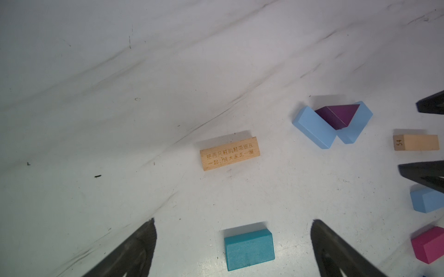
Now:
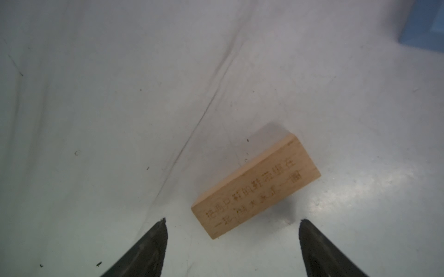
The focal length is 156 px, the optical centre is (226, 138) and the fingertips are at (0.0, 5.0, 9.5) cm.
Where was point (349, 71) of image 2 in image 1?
[277, 125]
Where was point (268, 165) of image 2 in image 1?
[242, 143]
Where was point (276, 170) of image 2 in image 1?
[245, 146]
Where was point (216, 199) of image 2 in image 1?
[214, 150]
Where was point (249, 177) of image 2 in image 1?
[233, 145]
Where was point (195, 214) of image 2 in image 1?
[200, 154]
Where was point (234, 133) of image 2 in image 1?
[230, 128]
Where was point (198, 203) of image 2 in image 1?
[205, 149]
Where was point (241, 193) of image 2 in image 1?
[227, 151]
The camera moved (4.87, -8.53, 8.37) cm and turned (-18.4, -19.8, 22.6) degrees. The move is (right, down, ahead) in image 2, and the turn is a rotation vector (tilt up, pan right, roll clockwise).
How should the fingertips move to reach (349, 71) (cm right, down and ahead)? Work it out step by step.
Same point in image 1: (277, 125)
Lens distortion: small
Without the rotation = (277, 125) rotated by (18.4, 19.8, -22.6) degrees = (333, 24)
Parallax in y = 24 - 71 = -47 px
Pixels from centre = 24 - 138 = -114 px
Depth = (focal length * move down - pixels from centre * move ahead) / parallax = (156 * (-8.53) - (-114) * 8.37) / (-47) = (-1330.68 - (-954.18)) / (-47) = -376.5 / (-47) = 8.0 cm
Right of the camera ≈ 6.3 cm
Down from the camera ≈ -3.2 cm
Offset = (right, down, depth) - fingertips = (6.3, -3.2, 8.0) - (0.0, 5.0, 9.5) = (6.3, -8.2, -1.5) cm
Would closing now pinch that exact spot? no
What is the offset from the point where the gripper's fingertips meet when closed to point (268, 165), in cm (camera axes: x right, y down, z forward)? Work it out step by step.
Same point in image 1: (242, 143)
Lens distortion: small
Without the rotation = (242, 143) rotated by (18.4, 19.8, -22.6) degrees = (292, 71)
Parallax in y = 71 - 165 = -94 px
Pixels from centre = 71 - 138 = -67 px
Depth = (focal length * move down - pixels from centre * move ahead) / parallax = (156 * (-8.53) - (-67) * 8.37) / (-94) = (-1330.68 - (-560.79)) / (-94) = -769.89 / (-94) = 8.2 cm
Right of the camera = (x - centre x) * depth / focal length = (268 - 226) * 8.2 / 156 = 2.2 cm
Down from the camera = (y - centre y) * depth / focal length = (165 - 138) * 8.2 / 156 = 1.4 cm
Offset = (right, down, depth) - fingertips = (2.2, 1.4, 8.2) - (0.0, 5.0, 9.5) = (2.2, -3.6, -1.3) cm
Would closing now pinch that exact spot? no
